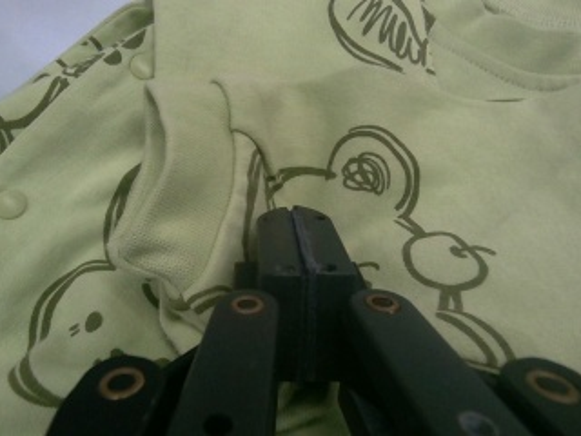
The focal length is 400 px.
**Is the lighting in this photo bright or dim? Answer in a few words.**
Fairly dim and muted

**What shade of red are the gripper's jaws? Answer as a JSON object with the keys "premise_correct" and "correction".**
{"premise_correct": false, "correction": "The gripper's jaws are not red; they are black."}

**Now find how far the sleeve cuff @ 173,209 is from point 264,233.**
Approximately 2.1 cm.

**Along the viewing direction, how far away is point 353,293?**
7.6 cm.

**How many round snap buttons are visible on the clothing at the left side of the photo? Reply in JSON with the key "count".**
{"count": 2}

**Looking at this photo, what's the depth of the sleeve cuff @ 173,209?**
8.6 cm.

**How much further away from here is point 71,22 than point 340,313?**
Point 71,22 is farther by 8.9 cm.

